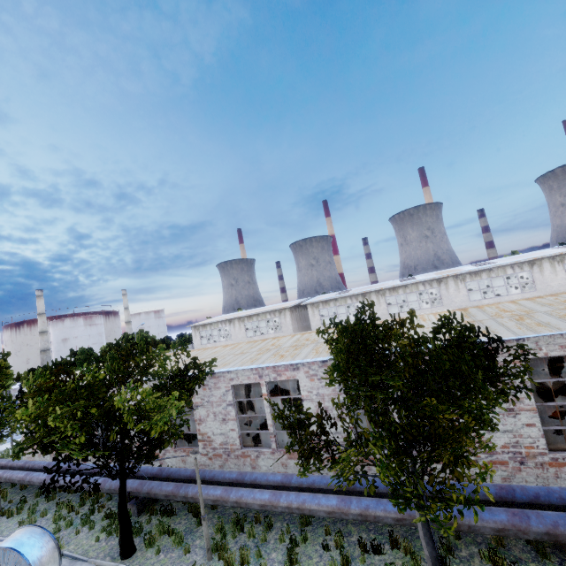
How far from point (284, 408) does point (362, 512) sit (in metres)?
4.51

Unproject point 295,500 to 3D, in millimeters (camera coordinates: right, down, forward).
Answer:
(421, 7126, 9289)

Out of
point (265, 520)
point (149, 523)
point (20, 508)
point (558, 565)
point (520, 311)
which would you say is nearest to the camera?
point (558, 565)

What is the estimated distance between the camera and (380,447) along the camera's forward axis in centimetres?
476

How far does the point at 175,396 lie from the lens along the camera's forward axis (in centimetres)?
995

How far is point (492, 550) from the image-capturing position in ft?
24.0

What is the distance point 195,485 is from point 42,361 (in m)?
85.1

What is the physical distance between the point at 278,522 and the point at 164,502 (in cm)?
580

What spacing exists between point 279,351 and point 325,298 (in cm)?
2053

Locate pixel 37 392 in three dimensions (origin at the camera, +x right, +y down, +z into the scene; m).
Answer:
(-7.61, 3.39, 8.77)

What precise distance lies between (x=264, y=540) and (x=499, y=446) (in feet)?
28.3

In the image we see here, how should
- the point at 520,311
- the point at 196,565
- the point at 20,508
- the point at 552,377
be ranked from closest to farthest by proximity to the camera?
1. the point at 196,565
2. the point at 520,311
3. the point at 20,508
4. the point at 552,377

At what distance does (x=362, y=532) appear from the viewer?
901 cm

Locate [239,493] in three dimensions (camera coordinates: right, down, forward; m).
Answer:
(-1.57, 7.58, 10.16)

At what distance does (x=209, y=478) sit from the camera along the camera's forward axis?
11805 mm

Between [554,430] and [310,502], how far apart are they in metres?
11.5

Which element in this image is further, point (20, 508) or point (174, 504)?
point (20, 508)

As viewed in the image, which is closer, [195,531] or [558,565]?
[558,565]

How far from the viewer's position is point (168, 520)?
11.4 meters

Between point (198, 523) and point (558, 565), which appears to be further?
point (198, 523)

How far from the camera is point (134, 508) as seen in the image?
39.5ft

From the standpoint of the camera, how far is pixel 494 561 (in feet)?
22.9

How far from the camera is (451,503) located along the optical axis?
15.3 ft
